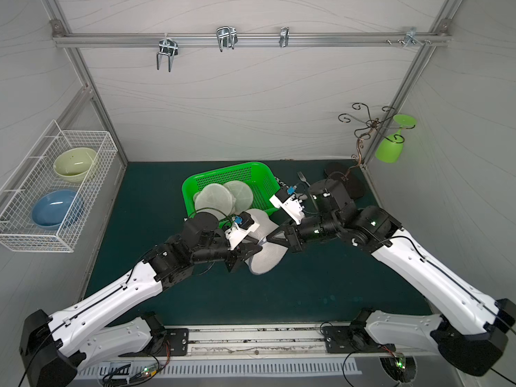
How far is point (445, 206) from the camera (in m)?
0.803
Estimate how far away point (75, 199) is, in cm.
60.8
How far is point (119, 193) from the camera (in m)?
1.120
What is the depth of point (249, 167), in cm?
110.4
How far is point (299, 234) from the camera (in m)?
0.580
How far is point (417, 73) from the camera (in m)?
0.916
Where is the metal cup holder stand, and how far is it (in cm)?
(375, 123), 91.7 cm
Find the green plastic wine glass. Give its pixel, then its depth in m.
(390, 149), 0.965 m
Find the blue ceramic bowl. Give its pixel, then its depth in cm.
(49, 211), 65.9 cm
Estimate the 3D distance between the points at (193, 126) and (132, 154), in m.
0.366
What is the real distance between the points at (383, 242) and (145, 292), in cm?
44.3
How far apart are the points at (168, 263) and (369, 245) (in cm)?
38.8
